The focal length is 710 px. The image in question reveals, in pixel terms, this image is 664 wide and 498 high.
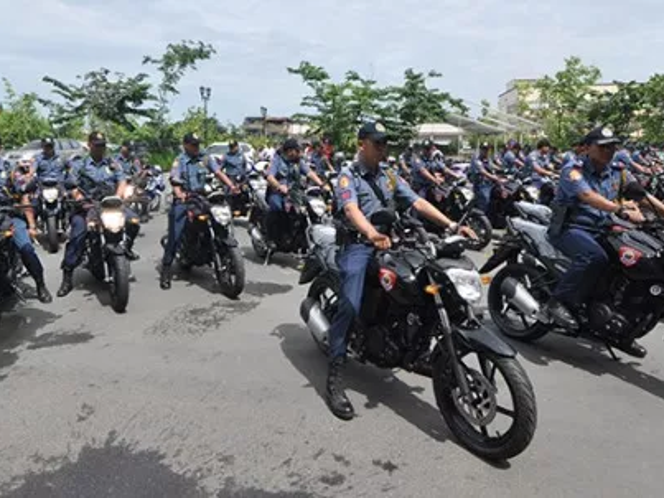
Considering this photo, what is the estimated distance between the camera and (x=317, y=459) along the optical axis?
11.6 feet

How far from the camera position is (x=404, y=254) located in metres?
4.11

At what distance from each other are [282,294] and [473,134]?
29423 millimetres

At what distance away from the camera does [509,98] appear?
255ft

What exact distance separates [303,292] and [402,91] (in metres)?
20.7

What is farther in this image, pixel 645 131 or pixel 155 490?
pixel 645 131

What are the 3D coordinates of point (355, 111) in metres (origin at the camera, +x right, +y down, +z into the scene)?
(0.88, -5.31, 27.30)

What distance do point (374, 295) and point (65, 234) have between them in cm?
820

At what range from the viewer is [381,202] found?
4.54 metres

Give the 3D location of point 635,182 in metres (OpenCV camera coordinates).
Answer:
(2.03, -0.45, 4.83)

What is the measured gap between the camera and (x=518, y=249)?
19.3 feet

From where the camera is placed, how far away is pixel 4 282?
19.8 ft

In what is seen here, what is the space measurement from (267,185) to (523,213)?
14.5 feet

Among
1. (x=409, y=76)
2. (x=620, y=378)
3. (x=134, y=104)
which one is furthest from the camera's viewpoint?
(x=134, y=104)

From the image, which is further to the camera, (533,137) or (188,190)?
(533,137)

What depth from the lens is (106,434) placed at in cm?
378

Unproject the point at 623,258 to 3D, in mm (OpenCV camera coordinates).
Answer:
(1871, 58, 4626)

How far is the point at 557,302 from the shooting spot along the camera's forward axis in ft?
16.6

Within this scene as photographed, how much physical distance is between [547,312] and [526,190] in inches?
279

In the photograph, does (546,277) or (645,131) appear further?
(645,131)

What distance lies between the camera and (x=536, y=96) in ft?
164

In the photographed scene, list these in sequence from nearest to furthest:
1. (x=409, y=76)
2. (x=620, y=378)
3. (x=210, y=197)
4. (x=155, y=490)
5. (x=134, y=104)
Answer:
(x=155, y=490) → (x=620, y=378) → (x=210, y=197) → (x=409, y=76) → (x=134, y=104)

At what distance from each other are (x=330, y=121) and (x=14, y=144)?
1556 cm
